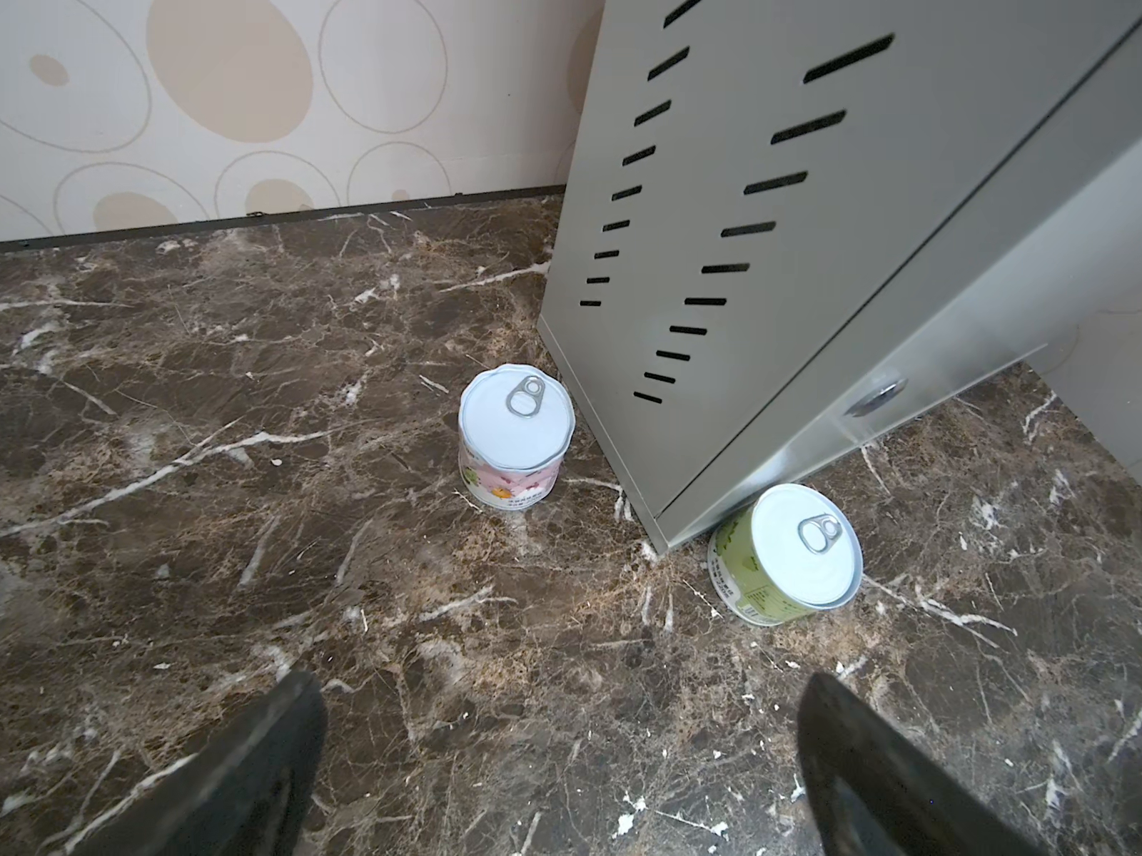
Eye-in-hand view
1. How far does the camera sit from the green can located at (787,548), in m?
~0.300 metres
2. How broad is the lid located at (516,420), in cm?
~7.3 centimetres
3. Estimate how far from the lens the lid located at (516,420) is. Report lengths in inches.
~12.0 inches
